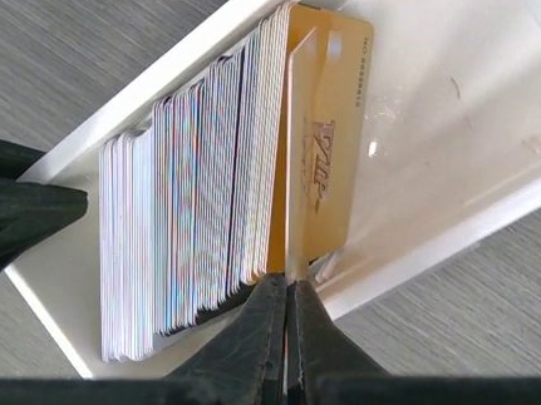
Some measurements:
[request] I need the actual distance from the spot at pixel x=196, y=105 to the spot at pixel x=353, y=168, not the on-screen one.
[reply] Approximately 6.1 cm.
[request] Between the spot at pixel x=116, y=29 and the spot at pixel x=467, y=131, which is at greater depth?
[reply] The spot at pixel x=116, y=29.
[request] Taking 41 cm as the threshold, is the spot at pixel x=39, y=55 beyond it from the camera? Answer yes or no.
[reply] No.
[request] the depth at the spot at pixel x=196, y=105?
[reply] Approximately 17.2 cm.
